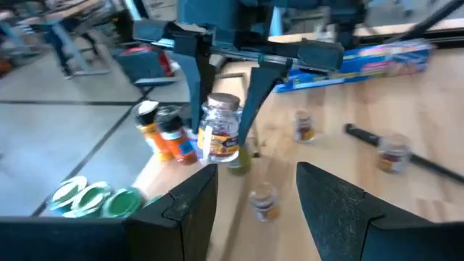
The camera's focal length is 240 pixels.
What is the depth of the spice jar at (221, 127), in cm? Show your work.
Actual size: about 3.5 cm
Opposite edges: (200, 126), (238, 129)
Size in the image = sqrt((238 - 200)^2 + (129 - 126)^2) = 38 px
Distance from the camera = focal length * actual size / size in the image = 240 * 3.5 / 38 = 22.1 cm
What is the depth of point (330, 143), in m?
0.444
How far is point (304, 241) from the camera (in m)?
0.327
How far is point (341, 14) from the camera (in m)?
0.584
